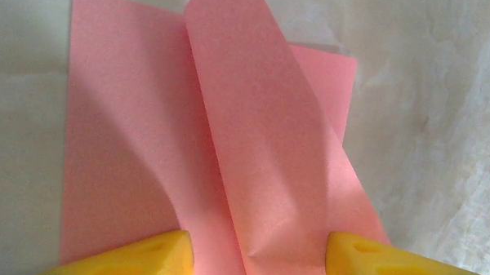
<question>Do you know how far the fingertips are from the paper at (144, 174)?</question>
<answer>0.039 m</answer>
